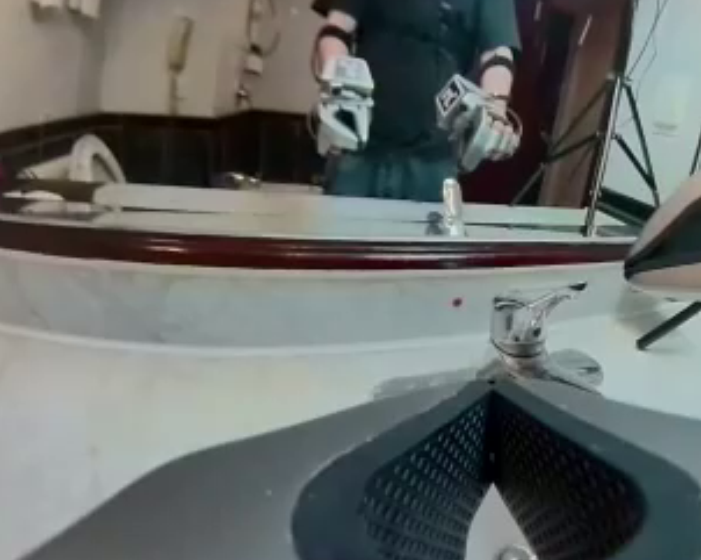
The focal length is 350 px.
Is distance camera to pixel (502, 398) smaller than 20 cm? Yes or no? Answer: Yes.
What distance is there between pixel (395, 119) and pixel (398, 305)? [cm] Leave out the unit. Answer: 62.1
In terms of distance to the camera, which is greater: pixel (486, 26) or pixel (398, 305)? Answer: pixel (486, 26)
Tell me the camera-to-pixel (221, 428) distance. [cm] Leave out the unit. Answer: 32.2
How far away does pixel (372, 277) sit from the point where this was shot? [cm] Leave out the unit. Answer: 37.6
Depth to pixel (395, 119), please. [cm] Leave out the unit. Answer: 83.8
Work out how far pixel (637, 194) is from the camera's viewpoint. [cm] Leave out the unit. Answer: 79.0
